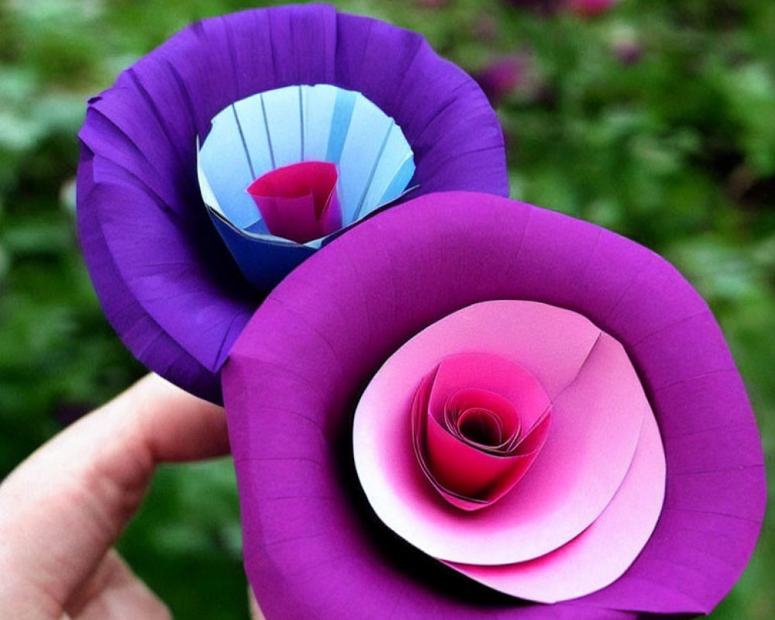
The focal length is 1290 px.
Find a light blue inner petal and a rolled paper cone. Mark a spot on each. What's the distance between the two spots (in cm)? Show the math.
Light blue inner petal: at (296, 142), depth ≈ 28.8 cm
Rolled paper cone: at (299, 200), depth ≈ 27.4 cm
Offset in the image plane ≈ 1.4 cm
Depth offset = 28.8 - 27.4 = 1.4 cm
Straight-line distance = √(offset in the image plane² + depth offset²) = √(1.4² + 1.4²) = 2.0 cm
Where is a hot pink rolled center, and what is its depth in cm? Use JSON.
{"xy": [478, 427], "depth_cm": 27.7}
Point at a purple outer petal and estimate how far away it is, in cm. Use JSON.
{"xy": [161, 184], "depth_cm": 27.7}
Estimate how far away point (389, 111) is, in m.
0.29
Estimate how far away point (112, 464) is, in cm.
37.8
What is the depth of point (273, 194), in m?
0.28
